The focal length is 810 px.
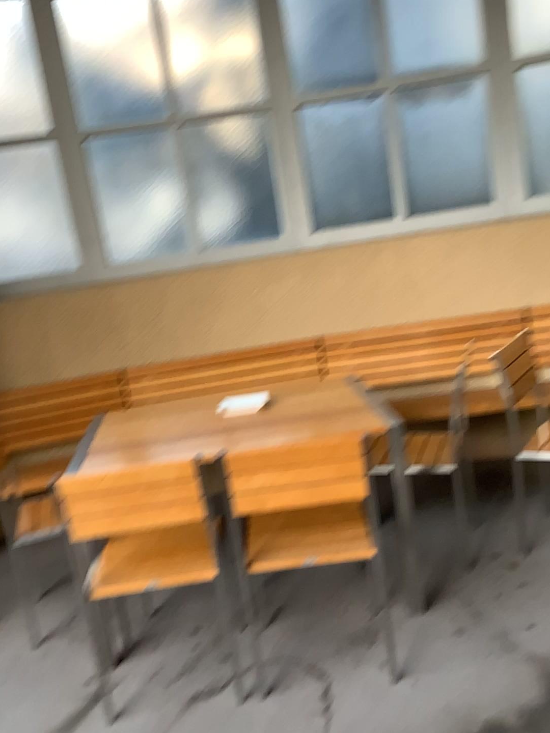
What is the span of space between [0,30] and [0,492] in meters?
2.32

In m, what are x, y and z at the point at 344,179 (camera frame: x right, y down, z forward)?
(0.38, -1.01, 4.46)

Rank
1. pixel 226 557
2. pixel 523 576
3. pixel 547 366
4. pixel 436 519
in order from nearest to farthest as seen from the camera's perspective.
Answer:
pixel 226 557, pixel 523 576, pixel 436 519, pixel 547 366

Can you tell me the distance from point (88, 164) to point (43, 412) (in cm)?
133

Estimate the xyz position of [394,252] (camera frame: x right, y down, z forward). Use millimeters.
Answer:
(637, -610, 4374)

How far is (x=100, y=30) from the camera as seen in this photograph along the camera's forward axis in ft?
13.9

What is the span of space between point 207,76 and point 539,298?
2094mm

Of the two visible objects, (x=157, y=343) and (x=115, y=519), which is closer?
(x=115, y=519)

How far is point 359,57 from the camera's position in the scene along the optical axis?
14.2ft

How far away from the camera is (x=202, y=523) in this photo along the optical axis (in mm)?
2504

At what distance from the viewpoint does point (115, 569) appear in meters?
2.64

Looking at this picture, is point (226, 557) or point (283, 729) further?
point (226, 557)

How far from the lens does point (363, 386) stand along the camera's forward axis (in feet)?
14.2

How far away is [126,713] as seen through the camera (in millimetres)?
2594

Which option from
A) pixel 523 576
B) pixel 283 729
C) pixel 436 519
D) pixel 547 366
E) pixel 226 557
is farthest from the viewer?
pixel 547 366

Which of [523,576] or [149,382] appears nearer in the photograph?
[523,576]

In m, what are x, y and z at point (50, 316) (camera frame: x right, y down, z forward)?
(-1.17, -0.26, 4.25)

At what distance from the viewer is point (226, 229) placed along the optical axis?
4488 mm

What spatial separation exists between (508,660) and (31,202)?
321cm

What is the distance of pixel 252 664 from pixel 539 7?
135 inches

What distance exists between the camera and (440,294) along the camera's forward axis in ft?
14.3

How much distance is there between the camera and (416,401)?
4.11m

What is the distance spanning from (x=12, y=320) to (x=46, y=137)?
0.97 metres
